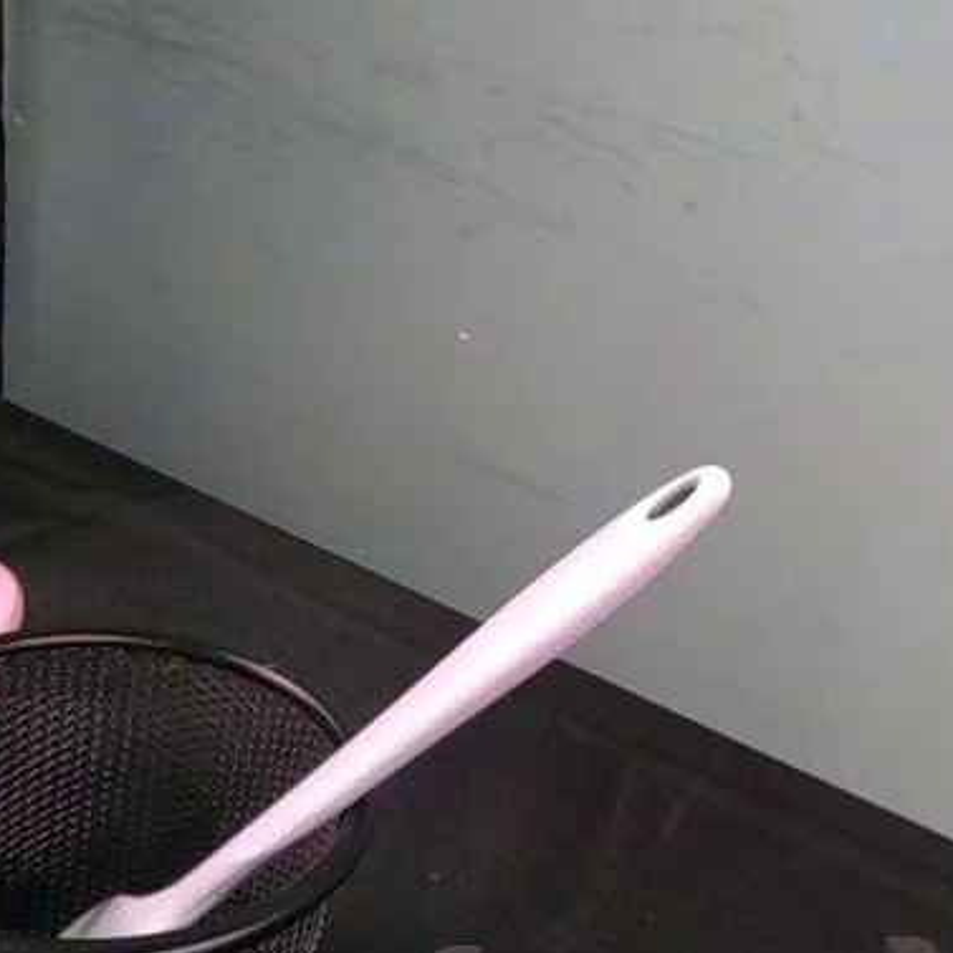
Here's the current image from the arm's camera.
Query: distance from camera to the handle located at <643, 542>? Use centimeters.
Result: Roughly 17.4 centimeters from the viewpoint.
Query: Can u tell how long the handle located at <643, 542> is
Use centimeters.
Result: It measures roughly 13.3 centimeters.
